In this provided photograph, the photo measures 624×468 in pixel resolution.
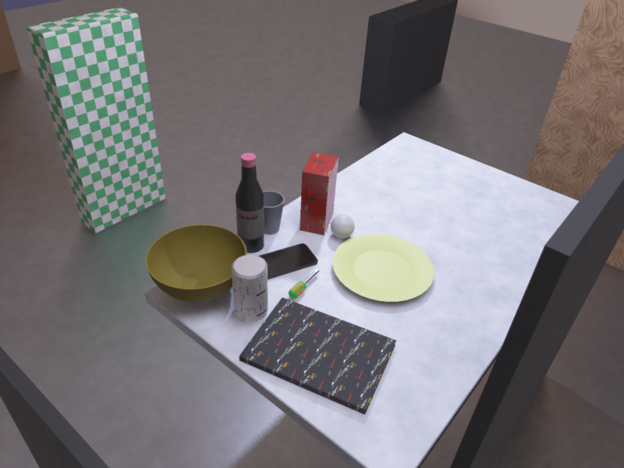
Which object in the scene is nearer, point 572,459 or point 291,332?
point 291,332

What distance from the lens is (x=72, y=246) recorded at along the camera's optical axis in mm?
2155

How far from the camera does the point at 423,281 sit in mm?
1102

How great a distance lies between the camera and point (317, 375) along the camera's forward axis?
2.957ft

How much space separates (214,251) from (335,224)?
28.2 centimetres

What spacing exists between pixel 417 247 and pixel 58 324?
1332mm

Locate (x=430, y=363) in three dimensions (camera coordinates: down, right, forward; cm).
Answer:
(23.7, 21.7, 95.0)

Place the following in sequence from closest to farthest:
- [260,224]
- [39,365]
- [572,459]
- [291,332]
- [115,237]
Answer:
1. [291,332]
2. [260,224]
3. [572,459]
4. [39,365]
5. [115,237]

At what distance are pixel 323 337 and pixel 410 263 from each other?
30.3 cm

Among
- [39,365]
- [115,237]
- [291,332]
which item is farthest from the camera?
[115,237]

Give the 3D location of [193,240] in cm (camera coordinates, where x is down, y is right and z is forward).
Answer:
(1.4, -25.5, 111.6)

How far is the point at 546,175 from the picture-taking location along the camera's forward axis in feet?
7.306

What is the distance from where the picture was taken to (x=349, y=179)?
1.429m

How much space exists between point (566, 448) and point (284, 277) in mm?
1079

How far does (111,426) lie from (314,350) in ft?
2.988

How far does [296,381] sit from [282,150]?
209.7cm

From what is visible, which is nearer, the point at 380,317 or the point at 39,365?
the point at 380,317

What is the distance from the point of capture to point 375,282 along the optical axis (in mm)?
1106

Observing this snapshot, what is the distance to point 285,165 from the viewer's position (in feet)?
8.990

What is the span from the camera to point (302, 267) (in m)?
1.130

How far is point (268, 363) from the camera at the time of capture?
0.916m

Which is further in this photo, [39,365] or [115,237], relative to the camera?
[115,237]

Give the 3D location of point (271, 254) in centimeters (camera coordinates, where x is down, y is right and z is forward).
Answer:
(4.6, -8.9, 115.4)
